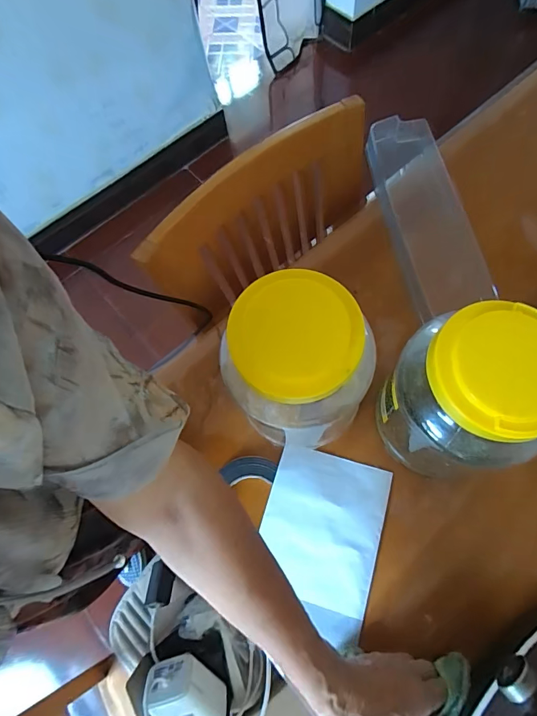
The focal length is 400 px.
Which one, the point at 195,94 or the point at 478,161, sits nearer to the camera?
the point at 478,161

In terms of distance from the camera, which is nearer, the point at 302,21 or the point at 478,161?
the point at 478,161

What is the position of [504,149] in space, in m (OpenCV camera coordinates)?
(0.423, -0.371, 0.679)

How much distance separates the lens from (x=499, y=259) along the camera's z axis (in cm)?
65.5

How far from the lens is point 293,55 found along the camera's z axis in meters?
1.851

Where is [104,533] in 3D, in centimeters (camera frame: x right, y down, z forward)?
(-17.3, 18.8, 44.0)

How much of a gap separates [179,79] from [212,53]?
77.8cm

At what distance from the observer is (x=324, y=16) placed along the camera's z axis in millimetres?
1854

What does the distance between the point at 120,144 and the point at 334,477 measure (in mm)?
1492

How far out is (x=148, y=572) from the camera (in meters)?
0.781

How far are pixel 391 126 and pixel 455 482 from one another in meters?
0.573

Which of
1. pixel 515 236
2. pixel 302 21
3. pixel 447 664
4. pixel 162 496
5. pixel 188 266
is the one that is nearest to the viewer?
pixel 162 496

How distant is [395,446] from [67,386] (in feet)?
1.255

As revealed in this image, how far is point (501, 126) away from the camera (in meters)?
0.682

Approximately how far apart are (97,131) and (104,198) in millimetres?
220

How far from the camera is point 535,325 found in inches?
12.51

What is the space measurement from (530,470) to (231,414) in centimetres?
39.3

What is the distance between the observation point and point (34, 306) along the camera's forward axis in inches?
7.29

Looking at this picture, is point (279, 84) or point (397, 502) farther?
point (279, 84)

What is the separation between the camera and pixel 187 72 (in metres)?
1.501

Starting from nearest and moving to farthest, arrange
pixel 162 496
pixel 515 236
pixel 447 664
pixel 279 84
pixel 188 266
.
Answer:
pixel 162 496 < pixel 447 664 < pixel 188 266 < pixel 515 236 < pixel 279 84

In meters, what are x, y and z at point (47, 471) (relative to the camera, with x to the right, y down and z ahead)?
(-0.119, 0.062, 0.227)

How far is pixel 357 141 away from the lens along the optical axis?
57.9cm
